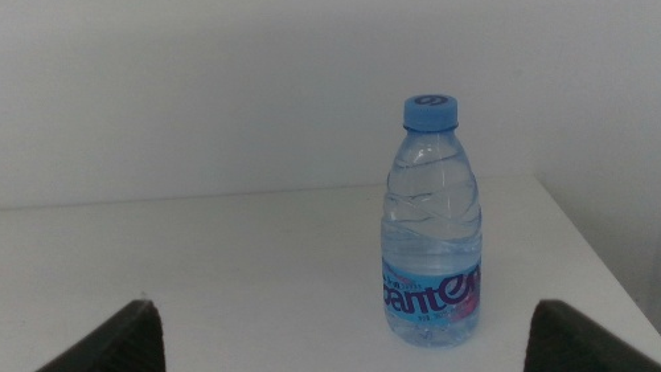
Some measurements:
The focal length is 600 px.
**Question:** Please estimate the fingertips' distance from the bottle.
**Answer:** roughly 25.8 centimetres

